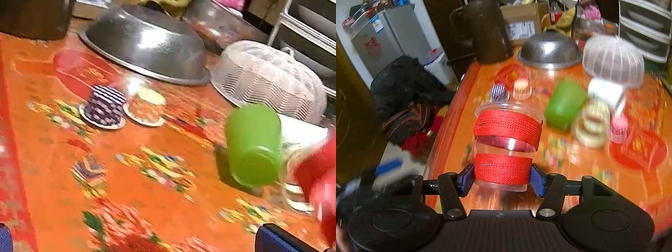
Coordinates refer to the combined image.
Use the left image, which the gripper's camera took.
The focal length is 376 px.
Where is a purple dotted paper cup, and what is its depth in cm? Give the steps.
Position in the image: (105, 106)
Edge pixels: (88, 98), (122, 113)
Apparent span = √((122 - 88)² + (113 - 98)²) = 37 px
Actual span ≈ 4.1 cm
Depth = focal length × actual span / apparent span = 376 × 4.1 / 37 = 41.7 cm
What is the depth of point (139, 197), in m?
0.334
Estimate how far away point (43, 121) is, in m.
0.383
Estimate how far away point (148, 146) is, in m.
0.415
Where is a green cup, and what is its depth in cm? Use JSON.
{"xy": [252, 154], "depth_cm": 37.8}
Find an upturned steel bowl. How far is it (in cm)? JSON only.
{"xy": [148, 46], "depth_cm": 60.4}
